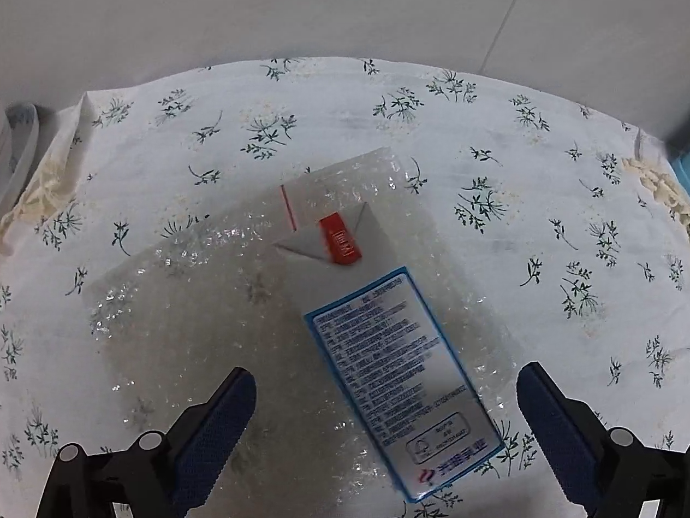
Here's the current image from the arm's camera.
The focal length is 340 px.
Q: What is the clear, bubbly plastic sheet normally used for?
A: Protecting fragile items
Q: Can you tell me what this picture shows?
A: A white and blue carton with a red tab rests on bubble wrap over a white cloth with a green leafy pattern, with two dark gripper fingers at the bottom edge.
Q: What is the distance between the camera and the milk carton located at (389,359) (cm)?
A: 11.1 cm
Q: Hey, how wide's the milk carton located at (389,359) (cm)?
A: 4.0 cm
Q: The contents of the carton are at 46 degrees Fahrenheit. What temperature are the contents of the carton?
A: The contents of the carton are at 46 degrees Fahrenheit.
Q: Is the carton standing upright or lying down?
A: The carton is lying down.
